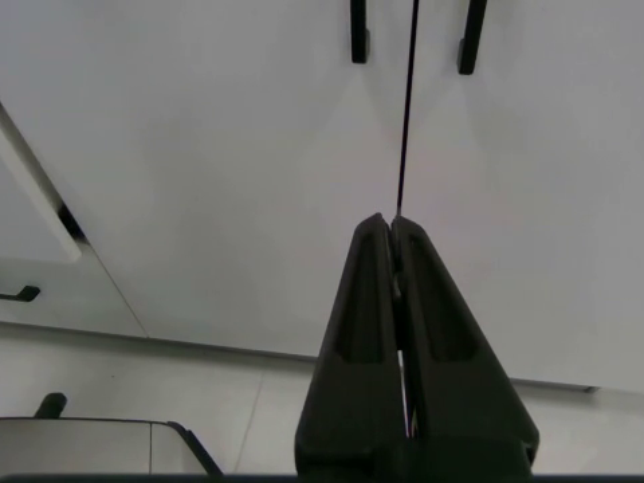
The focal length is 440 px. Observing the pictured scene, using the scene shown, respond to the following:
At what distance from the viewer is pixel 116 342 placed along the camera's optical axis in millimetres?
824

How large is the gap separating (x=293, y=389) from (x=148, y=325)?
10.26 inches

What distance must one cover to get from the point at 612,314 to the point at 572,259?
0.433 feet

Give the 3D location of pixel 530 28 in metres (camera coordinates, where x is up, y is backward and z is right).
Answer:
(0.148, -0.291, 0.145)

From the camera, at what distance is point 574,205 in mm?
399

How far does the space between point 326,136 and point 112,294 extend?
1.529 ft

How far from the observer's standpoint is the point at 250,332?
2.296ft

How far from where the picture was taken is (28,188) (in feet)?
1.733

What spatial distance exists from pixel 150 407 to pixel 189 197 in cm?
43.1

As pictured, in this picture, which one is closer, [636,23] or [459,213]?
[636,23]

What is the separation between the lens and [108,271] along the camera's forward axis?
2.081 ft

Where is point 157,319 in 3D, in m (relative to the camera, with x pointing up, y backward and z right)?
(-0.126, -0.721, -0.261)

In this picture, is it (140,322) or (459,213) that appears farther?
(140,322)

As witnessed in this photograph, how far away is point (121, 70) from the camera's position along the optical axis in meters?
0.382

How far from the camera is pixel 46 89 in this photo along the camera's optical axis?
41.3 cm

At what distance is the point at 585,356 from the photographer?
59.9 centimetres

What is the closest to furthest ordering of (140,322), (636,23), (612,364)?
1. (636,23)
2. (612,364)
3. (140,322)

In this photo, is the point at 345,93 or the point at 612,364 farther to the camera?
the point at 612,364

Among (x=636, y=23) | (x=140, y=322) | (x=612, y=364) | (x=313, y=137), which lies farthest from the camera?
(x=140, y=322)

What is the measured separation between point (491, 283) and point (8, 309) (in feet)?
2.602

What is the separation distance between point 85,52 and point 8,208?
28.9 cm

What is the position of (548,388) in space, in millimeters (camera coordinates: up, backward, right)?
(-248, -700, 380)

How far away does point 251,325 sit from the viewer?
2.233ft
